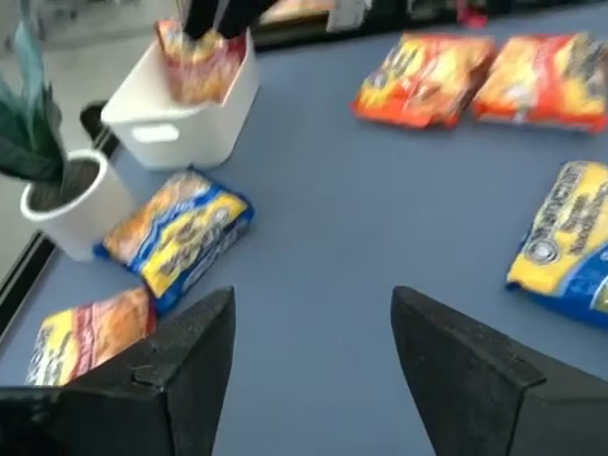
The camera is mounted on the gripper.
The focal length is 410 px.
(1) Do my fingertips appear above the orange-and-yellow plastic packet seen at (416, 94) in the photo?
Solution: no
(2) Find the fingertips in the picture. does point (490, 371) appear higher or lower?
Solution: lower
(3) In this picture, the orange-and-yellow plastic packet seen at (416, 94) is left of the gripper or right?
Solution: right
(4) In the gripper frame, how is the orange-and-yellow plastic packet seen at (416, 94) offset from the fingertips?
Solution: right: 13.7 cm / up: 4.4 cm / forward: 36.5 cm
